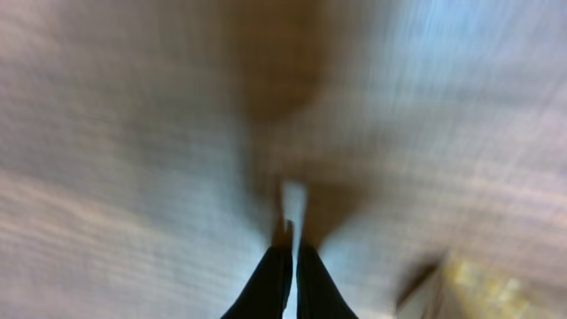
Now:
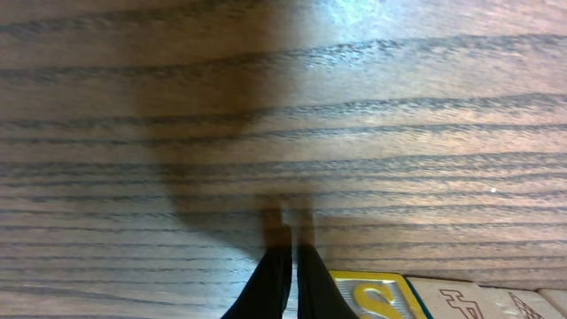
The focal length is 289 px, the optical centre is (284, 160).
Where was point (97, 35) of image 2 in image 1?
out of view
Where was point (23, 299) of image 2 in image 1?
[136, 232]
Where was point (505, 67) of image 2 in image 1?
out of view
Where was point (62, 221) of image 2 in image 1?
[195, 164]
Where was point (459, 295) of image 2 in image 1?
out of view
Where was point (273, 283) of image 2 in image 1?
on the gripper
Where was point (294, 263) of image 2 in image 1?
on the gripper
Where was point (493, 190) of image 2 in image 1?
out of view
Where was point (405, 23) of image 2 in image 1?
out of view
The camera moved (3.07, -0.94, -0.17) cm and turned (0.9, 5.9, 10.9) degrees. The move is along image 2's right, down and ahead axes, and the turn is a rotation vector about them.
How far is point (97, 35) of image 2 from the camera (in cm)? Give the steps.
Match in image 1: out of view, so can't triangulate
Depth by eye: about 6.4 cm
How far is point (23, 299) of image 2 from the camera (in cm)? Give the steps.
Match in image 1: (136, 232)
Lens distortion: small
With the camera's turn undone = (136, 232) rotated by (-0.9, -5.9, -10.9) degrees = (114, 273)
Parallax in x = 114 - 23 = 91 px
Pixels from centre = 114 - 284 = -170 px
Depth = (focal length * move right - pixels from centre * move ahead) / parallax = (289 * 3.07 - (-170) * (-0.17)) / 91 = (887.23 - 28.9) / 91 = 858.33 / 91 = 9.4 cm
